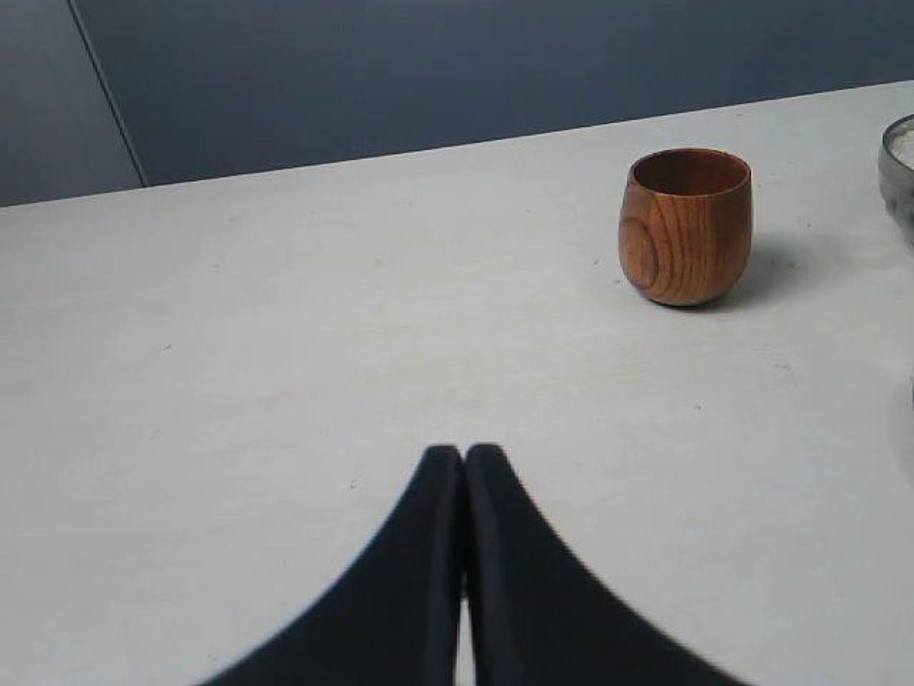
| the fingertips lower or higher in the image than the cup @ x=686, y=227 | lower |
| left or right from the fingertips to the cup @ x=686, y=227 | right |
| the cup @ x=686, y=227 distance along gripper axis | 30.3 cm |
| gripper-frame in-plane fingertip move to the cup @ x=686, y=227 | right 13.4 cm, down 2.7 cm |
